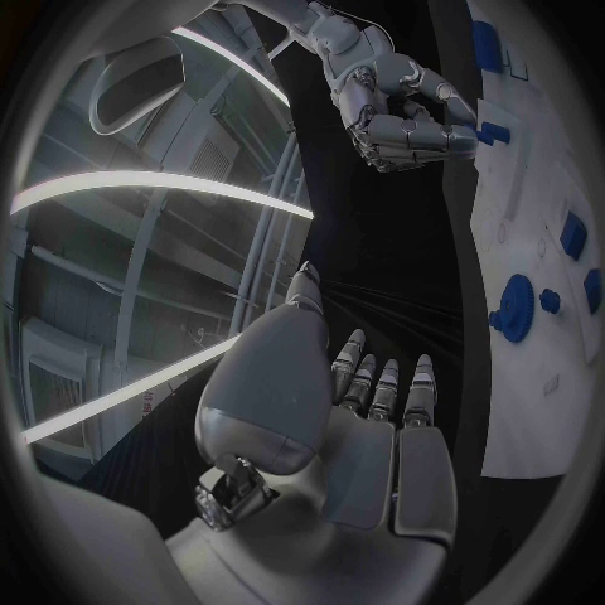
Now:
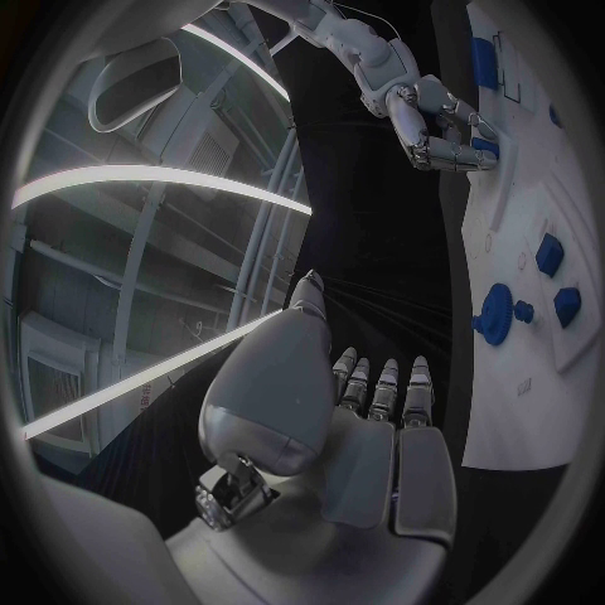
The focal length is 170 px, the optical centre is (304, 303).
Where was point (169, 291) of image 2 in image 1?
[171, 298]
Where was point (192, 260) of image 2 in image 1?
[193, 266]
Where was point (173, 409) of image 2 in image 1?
[173, 415]
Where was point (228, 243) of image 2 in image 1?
[230, 249]
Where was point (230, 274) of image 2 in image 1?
[231, 279]
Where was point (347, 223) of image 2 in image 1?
[348, 226]
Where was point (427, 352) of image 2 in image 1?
[433, 353]
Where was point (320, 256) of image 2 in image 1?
[321, 259]
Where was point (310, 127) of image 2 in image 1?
[310, 131]
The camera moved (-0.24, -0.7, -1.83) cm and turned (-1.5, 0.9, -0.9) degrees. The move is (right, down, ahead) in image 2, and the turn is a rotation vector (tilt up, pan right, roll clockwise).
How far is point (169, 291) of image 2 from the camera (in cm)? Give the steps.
Same point in image 1: (171, 298)
Lens distortion: too large to triangulate
Estimated depth ~ 174.7 cm
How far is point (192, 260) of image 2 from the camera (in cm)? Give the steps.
Same point in image 1: (193, 266)
Lens distortion: too large to triangulate
Estimated depth ~ 185.3 cm
